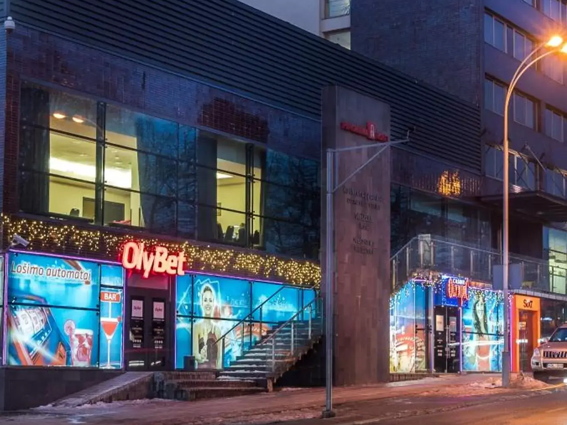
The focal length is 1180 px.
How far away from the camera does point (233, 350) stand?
117ft

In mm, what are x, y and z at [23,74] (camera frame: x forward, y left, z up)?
(29137, 6336, 3368)

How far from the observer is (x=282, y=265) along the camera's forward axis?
3780 cm

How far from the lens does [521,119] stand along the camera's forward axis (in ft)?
181

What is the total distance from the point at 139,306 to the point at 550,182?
3006 centimetres

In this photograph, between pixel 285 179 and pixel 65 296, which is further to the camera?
pixel 285 179

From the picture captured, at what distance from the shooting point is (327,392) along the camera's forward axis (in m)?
25.7

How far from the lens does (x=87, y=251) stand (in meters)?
30.6

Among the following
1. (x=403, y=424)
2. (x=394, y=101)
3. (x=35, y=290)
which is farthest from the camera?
(x=394, y=101)

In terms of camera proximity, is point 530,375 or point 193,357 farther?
point 530,375

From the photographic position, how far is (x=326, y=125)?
36.1 m

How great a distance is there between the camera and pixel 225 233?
118 ft

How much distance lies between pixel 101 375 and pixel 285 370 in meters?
5.99

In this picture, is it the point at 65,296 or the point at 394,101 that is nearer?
the point at 65,296

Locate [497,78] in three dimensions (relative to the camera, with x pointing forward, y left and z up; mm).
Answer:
(53066, -9793, 6117)

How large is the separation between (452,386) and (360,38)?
24115 mm

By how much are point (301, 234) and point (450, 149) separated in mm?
10853

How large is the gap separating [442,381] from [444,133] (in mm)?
13867

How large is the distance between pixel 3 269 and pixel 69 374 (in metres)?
3.17

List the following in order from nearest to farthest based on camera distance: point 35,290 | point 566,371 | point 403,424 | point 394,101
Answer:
point 403,424 → point 35,290 → point 566,371 → point 394,101

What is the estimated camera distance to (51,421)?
2502 centimetres

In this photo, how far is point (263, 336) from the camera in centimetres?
3652

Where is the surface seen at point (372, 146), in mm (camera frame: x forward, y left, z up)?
(30832, -2333, 1746)
